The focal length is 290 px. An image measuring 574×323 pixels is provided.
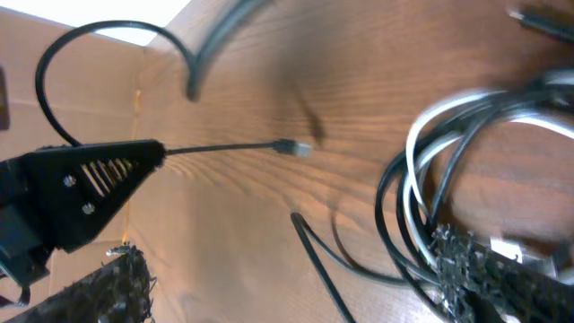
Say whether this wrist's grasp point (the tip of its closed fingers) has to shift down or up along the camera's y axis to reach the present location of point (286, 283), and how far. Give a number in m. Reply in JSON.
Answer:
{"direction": "down", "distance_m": 0.086}

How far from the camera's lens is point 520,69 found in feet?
0.490

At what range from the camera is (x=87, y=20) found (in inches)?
29.61

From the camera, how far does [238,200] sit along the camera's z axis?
372mm

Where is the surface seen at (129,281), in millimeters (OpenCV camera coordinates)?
(-46, 36, 86)

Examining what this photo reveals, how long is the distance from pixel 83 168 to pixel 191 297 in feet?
1.177

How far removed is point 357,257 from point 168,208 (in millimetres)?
472

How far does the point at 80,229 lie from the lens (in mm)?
184

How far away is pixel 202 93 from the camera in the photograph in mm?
487

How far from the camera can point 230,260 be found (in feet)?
1.244

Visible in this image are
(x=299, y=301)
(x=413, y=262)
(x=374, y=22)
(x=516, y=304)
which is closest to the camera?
(x=516, y=304)

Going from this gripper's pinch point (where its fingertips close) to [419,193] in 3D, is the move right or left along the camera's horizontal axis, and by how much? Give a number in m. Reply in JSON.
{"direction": "right", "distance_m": 0.083}

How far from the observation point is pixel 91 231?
0.615 ft

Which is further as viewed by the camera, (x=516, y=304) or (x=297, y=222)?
(x=297, y=222)

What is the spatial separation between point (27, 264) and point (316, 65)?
25.2 cm

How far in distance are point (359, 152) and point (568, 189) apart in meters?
0.121

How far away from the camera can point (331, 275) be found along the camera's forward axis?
242 millimetres

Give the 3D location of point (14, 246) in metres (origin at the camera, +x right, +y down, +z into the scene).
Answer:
(-0.147, 0.047, 0.157)

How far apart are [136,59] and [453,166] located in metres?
0.949

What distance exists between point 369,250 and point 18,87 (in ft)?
3.054

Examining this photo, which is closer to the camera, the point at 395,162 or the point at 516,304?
the point at 516,304

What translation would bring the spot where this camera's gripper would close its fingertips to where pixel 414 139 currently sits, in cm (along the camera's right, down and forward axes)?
(8.1, -4.8, 8.6)

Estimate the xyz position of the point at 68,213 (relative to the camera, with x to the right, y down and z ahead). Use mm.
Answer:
(-134, 34, 180)

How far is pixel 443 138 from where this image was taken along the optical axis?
0.168 metres

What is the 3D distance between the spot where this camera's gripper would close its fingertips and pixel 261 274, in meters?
0.247

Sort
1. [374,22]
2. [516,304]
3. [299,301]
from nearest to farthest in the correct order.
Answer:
[516,304]
[374,22]
[299,301]

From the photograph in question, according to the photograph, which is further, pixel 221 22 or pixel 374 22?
pixel 221 22
